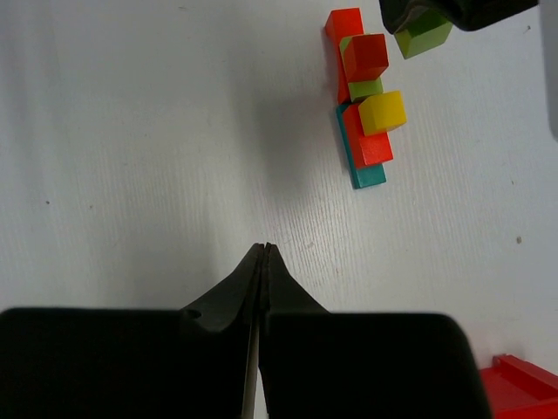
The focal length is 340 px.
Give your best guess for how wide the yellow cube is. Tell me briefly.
Approximately 3.2 cm.
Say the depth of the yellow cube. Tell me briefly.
Roughly 24.7 cm from the viewpoint.
